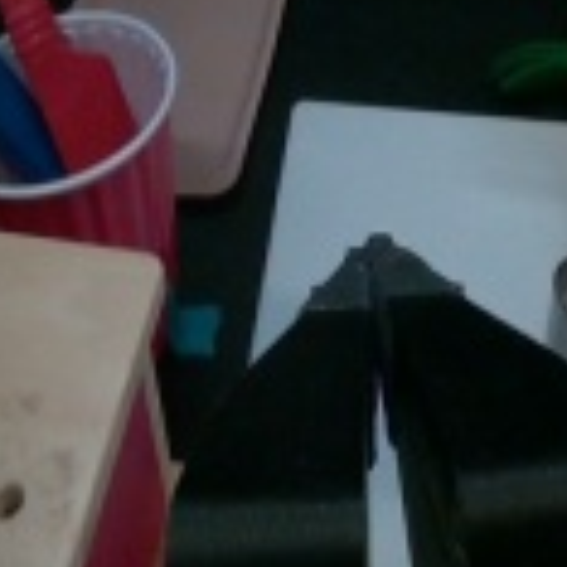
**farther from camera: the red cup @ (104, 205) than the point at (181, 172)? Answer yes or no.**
no

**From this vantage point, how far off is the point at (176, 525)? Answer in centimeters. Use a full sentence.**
Seen from the camera, the point at (176, 525) lies at a depth of 7.6 cm.

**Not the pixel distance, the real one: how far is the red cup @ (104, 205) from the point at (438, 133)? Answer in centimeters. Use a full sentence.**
distance from the red cup @ (104, 205) to the point at (438, 133) is roughly 23.2 cm

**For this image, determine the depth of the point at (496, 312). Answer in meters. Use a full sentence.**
The camera sees the point at (496, 312) at a depth of 0.376 m.

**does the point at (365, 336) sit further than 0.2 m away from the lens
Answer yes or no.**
no

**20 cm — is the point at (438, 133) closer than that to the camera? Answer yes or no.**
no

